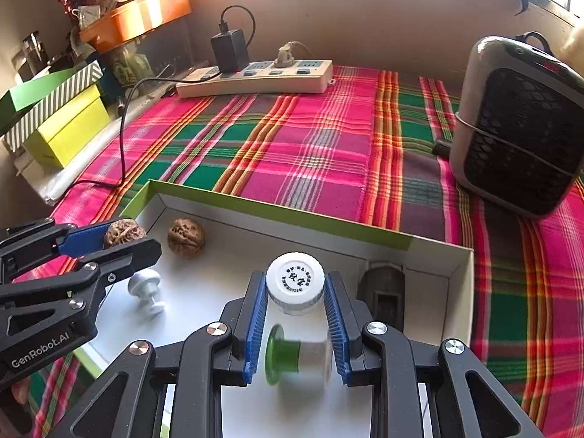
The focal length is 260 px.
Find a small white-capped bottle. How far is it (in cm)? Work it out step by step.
Position in the image: (295, 281)
Endpoints: (274, 302), (317, 260)
Apparent size = sqrt((317 - 274)**2 + (302 - 260)**2) = 60 px
Actual size ~ 2.7 cm
Distance = focal length * actual size / apparent size = 260 * 2.7 / 60 = 11.7 cm
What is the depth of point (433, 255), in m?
0.134
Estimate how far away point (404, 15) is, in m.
0.316
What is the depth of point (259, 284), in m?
0.107
